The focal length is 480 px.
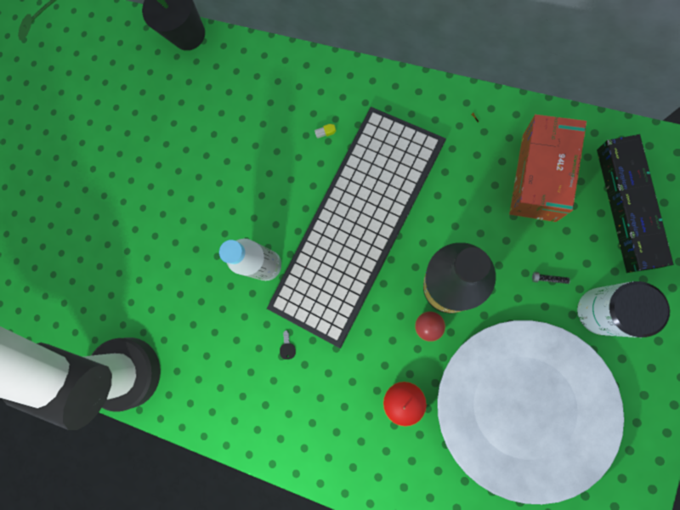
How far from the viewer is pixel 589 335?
0.68 meters

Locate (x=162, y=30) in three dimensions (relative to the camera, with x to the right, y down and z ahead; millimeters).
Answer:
(-281, -356, 764)

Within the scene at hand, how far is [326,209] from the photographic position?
74.9 cm

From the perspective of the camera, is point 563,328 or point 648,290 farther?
point 563,328

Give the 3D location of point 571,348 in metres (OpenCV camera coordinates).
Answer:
(0.320, 0.130, 0.666)

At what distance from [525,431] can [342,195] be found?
432 mm

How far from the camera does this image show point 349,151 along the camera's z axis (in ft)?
2.48

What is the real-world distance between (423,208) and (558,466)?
406mm

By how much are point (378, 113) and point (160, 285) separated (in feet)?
1.47

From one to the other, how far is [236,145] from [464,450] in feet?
1.92

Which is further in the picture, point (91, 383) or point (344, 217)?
point (344, 217)

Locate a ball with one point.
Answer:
[430,326]

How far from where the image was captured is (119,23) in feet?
2.85

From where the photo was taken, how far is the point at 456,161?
2.436ft

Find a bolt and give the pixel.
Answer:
[549, 278]

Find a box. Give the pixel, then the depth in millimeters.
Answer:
(548,168), 645 millimeters

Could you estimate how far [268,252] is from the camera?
0.70 m

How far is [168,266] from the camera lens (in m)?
0.79

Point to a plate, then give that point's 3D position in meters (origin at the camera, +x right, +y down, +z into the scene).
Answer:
(530,412), at (0.267, 0.221, 0.675)

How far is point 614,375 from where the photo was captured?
2.194 ft
